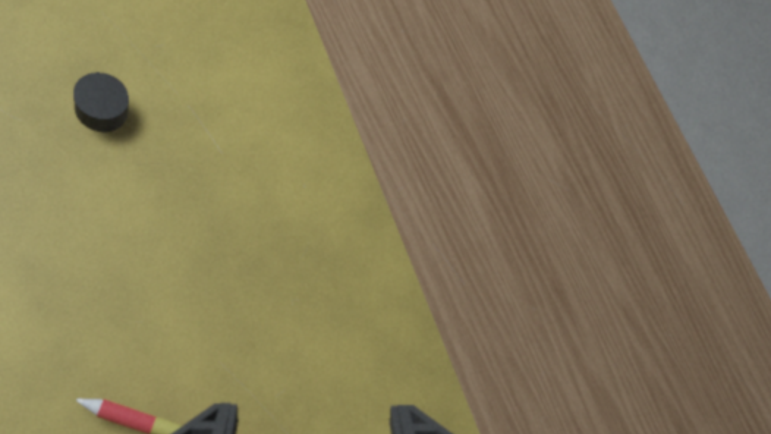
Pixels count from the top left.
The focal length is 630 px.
Seen from the wrist camera, the pen is offset from the fingertips by 60 millimetres left.
The gap between the jaw tips and the cap is about 187 millimetres.
The alignment correction needed for the point at [74, 22] in the tool frame is 115 millimetres left and 83 millimetres up.
The forward offset of the pen from the gripper's fingertips along the gripper's pointing direction is 63 millimetres.
